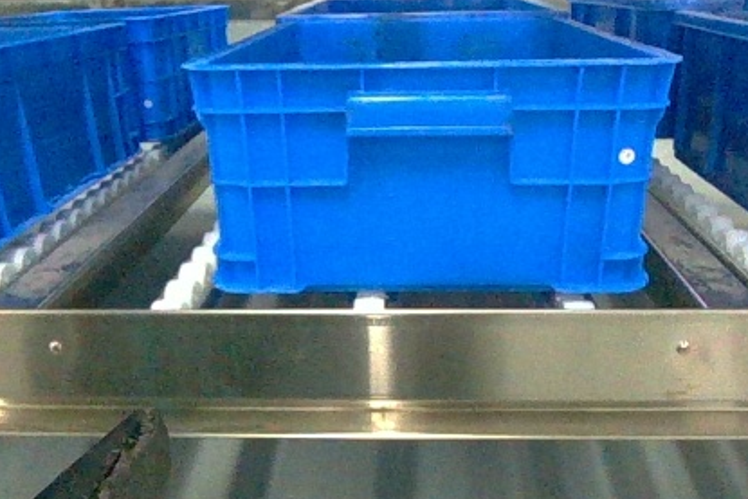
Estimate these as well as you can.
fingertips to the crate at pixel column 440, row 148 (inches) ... 14.8
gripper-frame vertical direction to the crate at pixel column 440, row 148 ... down
